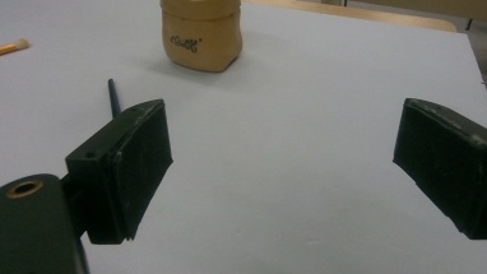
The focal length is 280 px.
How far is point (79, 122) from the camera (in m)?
0.237
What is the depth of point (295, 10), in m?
0.431
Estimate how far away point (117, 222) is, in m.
0.068
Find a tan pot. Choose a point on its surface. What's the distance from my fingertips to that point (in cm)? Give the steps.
Where the fingertips would meet: pixel (285, 142), depth ≈ 11.2 cm
Tan pot: pixel (200, 13), depth ≈ 25.2 cm
Forward = object depth − fingertip depth = 25.2 − 11.2 = 14.0 cm
Right of the fingertips ≈ -6.6 cm
Down from the fingertips ≈ -10.7 cm
Total distance = √(forward² + right² + down²) = √(14.0² + (-6.6)² + (-10.7)²) = 18.8 cm
